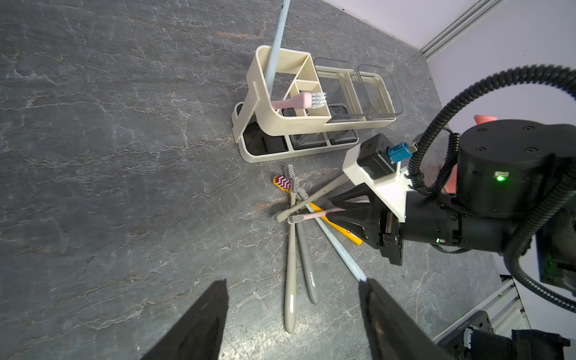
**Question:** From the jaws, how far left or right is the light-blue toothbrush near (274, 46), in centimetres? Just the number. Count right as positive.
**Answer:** -1.7

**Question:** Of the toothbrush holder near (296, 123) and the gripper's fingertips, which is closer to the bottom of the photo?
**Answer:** the gripper's fingertips

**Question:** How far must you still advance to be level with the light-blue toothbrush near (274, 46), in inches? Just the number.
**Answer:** 7.0

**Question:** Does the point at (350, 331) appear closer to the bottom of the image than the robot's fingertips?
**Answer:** yes

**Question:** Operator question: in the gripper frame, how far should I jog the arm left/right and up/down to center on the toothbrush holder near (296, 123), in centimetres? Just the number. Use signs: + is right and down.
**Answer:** (0.6, -4.0)

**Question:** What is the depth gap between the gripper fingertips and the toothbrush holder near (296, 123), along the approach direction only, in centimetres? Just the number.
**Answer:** 15.1

